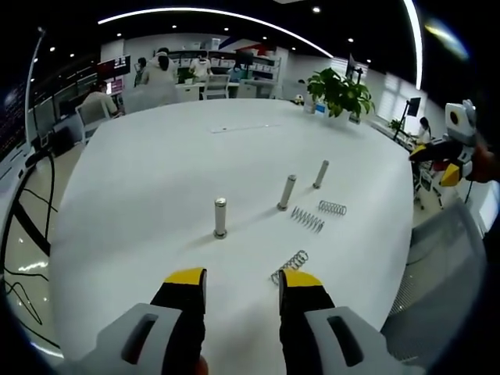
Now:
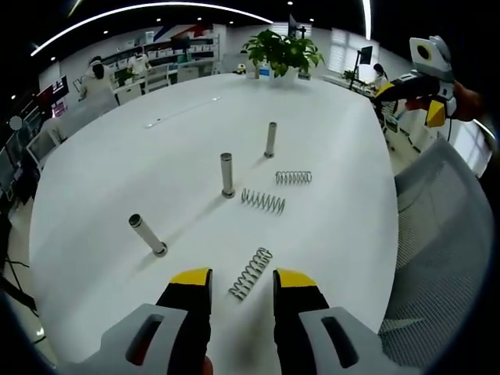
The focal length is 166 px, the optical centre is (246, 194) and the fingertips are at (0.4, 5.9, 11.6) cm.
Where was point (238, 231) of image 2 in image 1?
[285, 236]
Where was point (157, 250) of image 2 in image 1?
[219, 232]
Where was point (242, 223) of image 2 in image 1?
[289, 231]
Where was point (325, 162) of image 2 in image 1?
[361, 202]
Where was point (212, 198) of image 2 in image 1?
[267, 207]
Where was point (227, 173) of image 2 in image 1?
[289, 190]
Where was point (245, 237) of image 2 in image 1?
[290, 241]
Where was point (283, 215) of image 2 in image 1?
[320, 234]
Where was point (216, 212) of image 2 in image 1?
[270, 219]
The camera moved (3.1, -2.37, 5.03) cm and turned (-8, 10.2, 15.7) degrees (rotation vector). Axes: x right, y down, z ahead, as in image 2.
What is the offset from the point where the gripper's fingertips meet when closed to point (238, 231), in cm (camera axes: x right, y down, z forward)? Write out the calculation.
Same point in image 1: (285, 236)
Lens distortion: small
Without the rotation = (285, 236) rotated by (8, -10.2, -15.7) degrees = (261, 204)
Disparity in y = 204 − 231 = -27 px
Pixels from centre = 204 − 194 = 10 px
Depth = (focal length × move down − pixels from centre × move ahead) ÷ disparity = (166 × (-2.37) − 10 × 5.03) ÷ (-27) = (-393.42 − 50.3) ÷ (-27) = -443.72 ÷ (-27) = 16.4 cm
Right of the camera = (x − centre x) × depth ÷ focal length = (238 − 246) × 16.4 ÷ 166 = -0.8 cm
Down from the camera = (y − centre y) × depth ÷ focal length = (231 − 194) × 16.4 ÷ 166 = 3.7 cm
From the fingertips = (right, down, depth) − fingertips = (-0.8, 3.7, 16.4) − (0.4, 5.9, 11.6) = (-1.2, -2.2, 4.8) cm
Between the fingers? no
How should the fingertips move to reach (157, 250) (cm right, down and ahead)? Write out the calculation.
Same point in image 1: (219, 232)
Lens distortion: too large to triangulate
Estimated depth ≈ 14.0 cm
Right of the camera ≈ -8.7 cm
Down from the camera ≈ 5.5 cm
From the fingertips = (right, down, depth) − fingertips = (-8.7, 5.5, 14.0) − (0.4, 5.9, 11.6) = (-9.1, -0.4, 2.4) cm
Between the fingers? no
